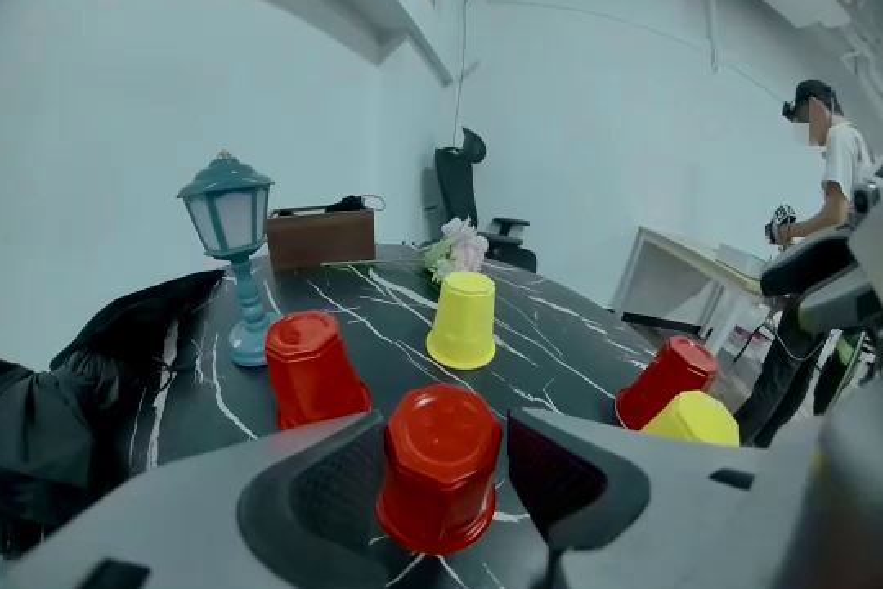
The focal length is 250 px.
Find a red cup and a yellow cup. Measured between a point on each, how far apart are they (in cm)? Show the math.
Red cup: pixel (435, 506), depth ≈ 7.6 cm
Yellow cup: pixel (461, 342), depth ≈ 22.8 cm
Offset across the image ≈ 4.0 cm
Depth offset = 22.8 - 7.6 = 15.2 cm
Straight-line distance = √(offset across the image² + depth offset²) = √(4.0² + 15.2²) = 15.7 cm
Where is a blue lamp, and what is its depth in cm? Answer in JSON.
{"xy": [226, 200], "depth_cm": 14.4}
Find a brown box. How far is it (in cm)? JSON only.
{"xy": [309, 238], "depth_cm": 40.9}
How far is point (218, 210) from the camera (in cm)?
14.3
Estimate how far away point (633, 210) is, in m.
1.37
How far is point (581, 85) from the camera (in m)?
1.13
